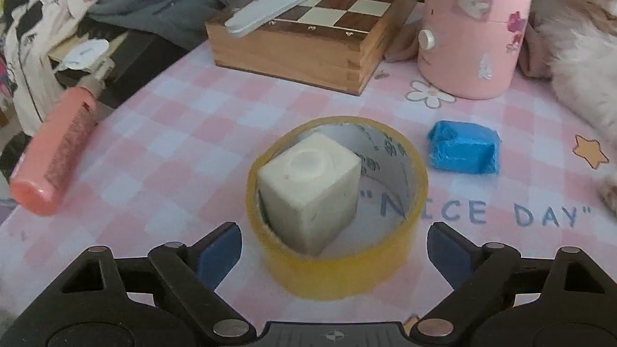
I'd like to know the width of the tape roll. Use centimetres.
About 8.1cm, judging by the image.
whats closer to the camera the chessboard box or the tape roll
The tape roll, by the look of it.
